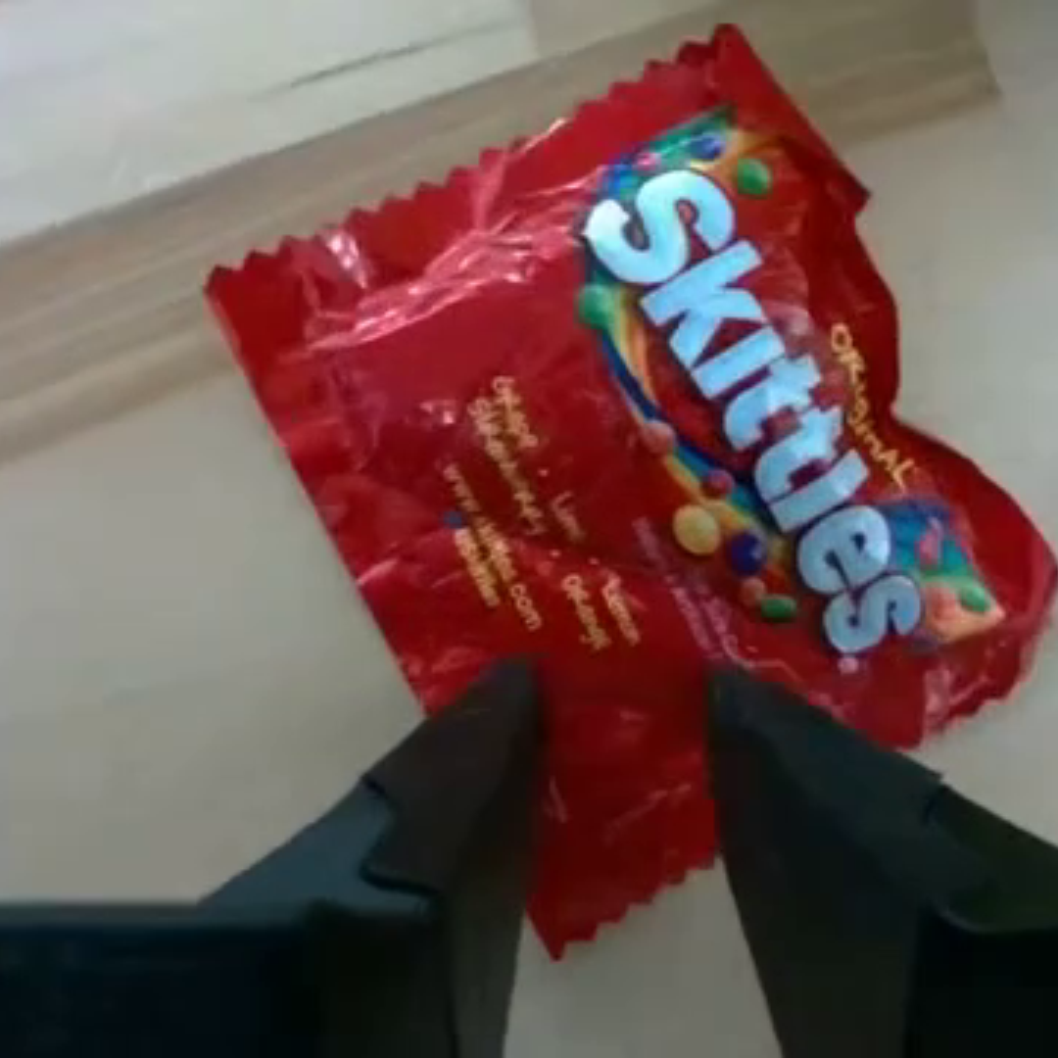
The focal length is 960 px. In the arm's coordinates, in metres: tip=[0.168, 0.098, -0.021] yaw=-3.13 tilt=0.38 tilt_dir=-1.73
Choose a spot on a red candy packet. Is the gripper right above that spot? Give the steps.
Red candy packet: pixel (568, 354)
Going straight down, the gripper lands at: (622, 703)
Offset right in the picture ~ -0.009 m
Offset up in the picture ~ 0.036 m
Picture right, in the arm's axes = (cos(yaw), sin(yaw)) = (cos(-3.13), sin(-3.13)) = (-1.000, -0.012)
Picture up, in the arm's axes = (-sin(yaw), cos(yaw)) = (0.012, -1.000)
Move = offset right * picture right + offset up * picture up = -0.009 * (-1.000, -0.012) + 0.036 * (0.012, -1.000) = (0.009, -0.036) m
Target = tip + move = (0.168, 0.098) + (0.009, -0.036) = (0.177, 0.062) m
Length of the move = sqrt(0.009**2 + (-0.036)**2) = 0.037 m
Lined up (within 0.02 m)? 0.037 >= 0.02, so no
